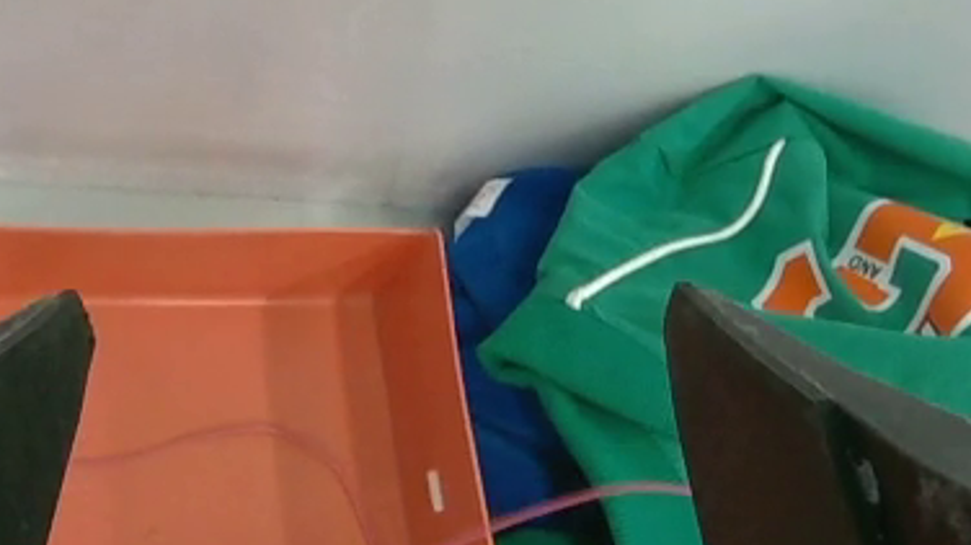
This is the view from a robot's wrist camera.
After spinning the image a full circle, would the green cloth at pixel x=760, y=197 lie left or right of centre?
Right.
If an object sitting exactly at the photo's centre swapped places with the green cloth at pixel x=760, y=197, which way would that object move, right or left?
Right.
